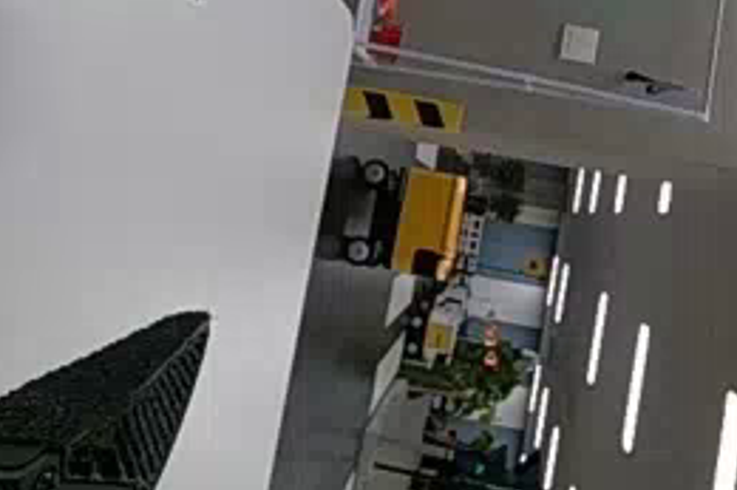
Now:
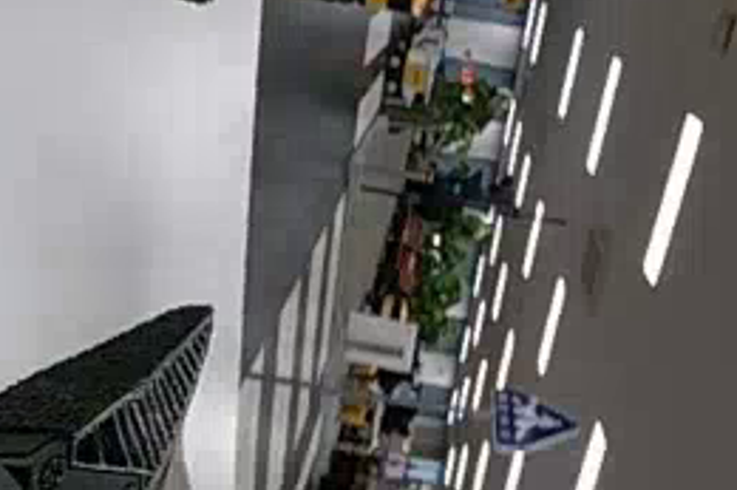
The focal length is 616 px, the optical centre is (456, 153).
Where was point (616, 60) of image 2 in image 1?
[645, 327]
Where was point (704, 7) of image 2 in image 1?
[728, 276]
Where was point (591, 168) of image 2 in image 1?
[626, 446]
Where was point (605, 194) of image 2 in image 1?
[644, 478]
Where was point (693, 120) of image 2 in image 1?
[735, 400]
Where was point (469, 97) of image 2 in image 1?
[492, 360]
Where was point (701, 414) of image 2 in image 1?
out of view
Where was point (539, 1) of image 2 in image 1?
[561, 262]
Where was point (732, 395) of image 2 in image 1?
out of view
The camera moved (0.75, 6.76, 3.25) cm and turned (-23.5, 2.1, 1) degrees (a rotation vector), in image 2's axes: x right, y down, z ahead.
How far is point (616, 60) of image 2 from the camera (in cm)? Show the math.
Match in image 1: (645, 327)
Lens distortion: small
Without the rotation = (645, 327) rotated by (23.5, -2.1, -1) degrees = (616, 66)
Shift in y = 66 - 60 = 6 px, too small to triangulate
Estimated depth ≈ 672.4 cm
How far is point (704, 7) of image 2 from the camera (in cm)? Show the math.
Match in image 1: (728, 276)
Lens distortion: small
Without the rotation = (728, 276) rotated by (23.5, -2.1, -1) degrees = (702, 15)
Shift in y = 15 - 7 = 8 px, too small to triangulate
Estimated depth ≈ 447.7 cm
